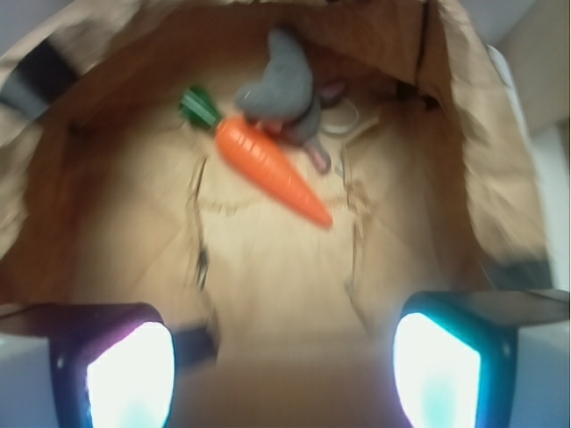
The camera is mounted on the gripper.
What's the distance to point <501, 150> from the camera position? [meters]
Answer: 0.103
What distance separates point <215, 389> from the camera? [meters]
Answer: 0.179
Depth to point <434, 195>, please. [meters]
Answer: 0.189
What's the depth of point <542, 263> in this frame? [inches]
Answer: 3.8
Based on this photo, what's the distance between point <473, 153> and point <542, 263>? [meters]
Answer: 0.047
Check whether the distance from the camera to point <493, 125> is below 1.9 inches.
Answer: nope
